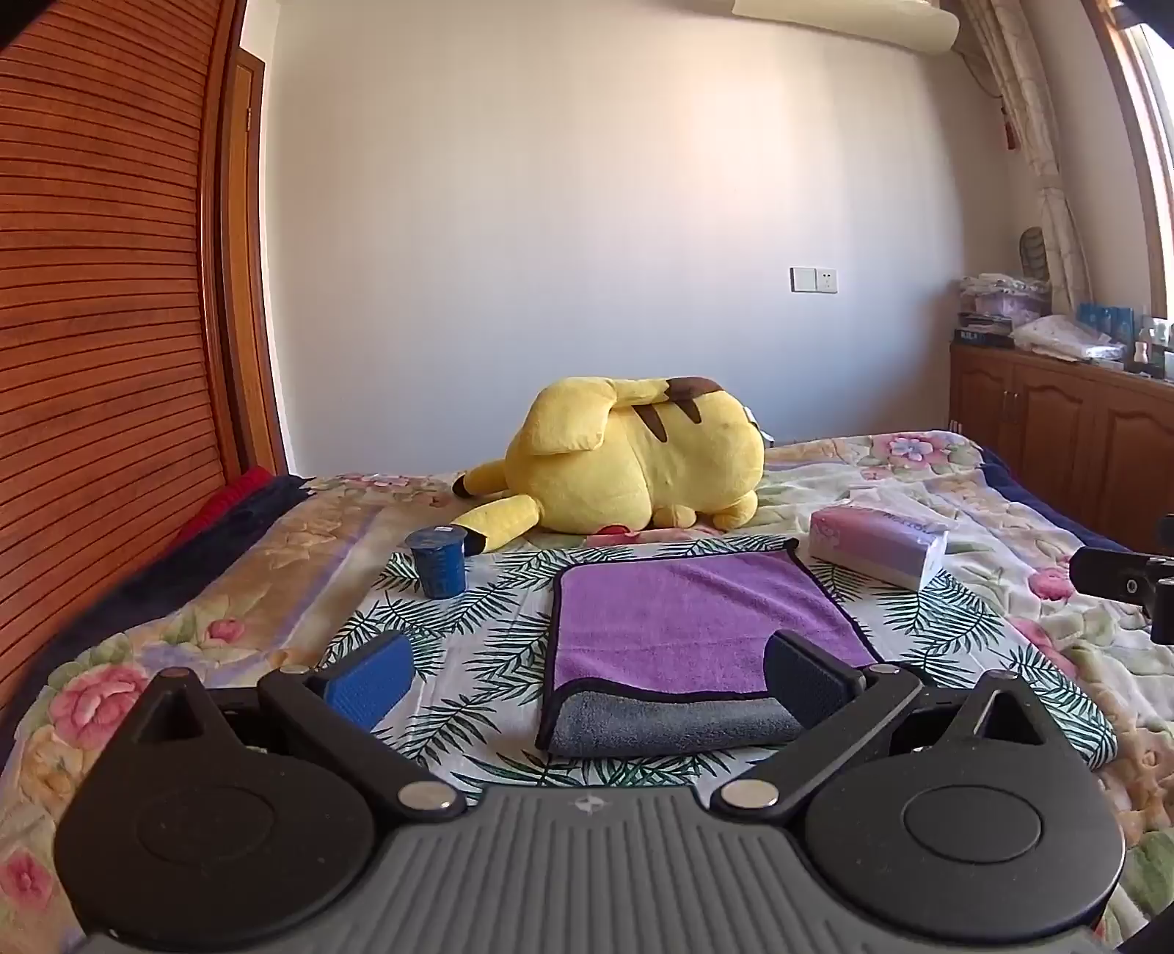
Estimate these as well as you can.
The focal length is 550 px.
how far is the yellow plush toy from the camera along each axis (x right, y down, z forward)? give three numbers in cm.
(4.3, -6.1, 74.4)
Along the camera axes (x right, y down, z forward), how far is the small blue cup from the camera in each direction? Give signed values in cm.
(-16.0, 5.6, 54.9)
Taking the camera as the origin, where is the grey underside? Express it as x, y, z in cm along x right, y down, z forward.
(4.5, 14.2, 34.0)
Estimate the camera-relative 3D coordinates of the pink-and-white tissue pack. Units: cm. Axes: x right, y down, z forward.
(30.5, 4.2, 53.0)
